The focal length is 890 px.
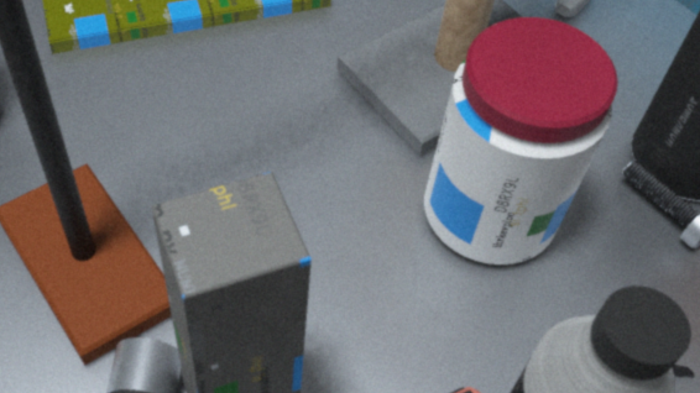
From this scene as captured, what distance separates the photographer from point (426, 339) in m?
0.47

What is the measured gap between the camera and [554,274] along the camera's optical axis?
50.0 centimetres

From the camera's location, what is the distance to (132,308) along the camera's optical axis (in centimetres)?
45.0

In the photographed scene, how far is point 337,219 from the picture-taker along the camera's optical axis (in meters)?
0.51

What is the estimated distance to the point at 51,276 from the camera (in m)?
0.46

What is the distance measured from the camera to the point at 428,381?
457 mm

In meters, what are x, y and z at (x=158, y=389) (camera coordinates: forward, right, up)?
(0.411, -0.089, -0.090)

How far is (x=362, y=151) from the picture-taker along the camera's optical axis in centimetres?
54.0

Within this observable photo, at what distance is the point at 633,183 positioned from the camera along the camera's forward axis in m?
0.53

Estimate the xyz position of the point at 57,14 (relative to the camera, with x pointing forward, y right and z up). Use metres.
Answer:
(0.572, -0.191, 0.119)

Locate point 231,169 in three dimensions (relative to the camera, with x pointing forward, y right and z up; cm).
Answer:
(52.4, -7.0, 1.6)

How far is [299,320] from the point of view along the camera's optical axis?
339mm
